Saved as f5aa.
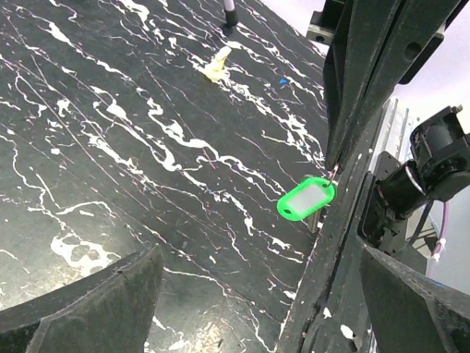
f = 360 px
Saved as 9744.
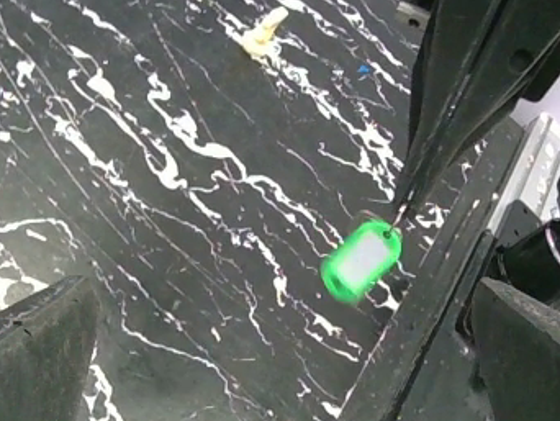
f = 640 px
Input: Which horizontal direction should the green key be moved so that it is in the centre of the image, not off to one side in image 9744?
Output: left
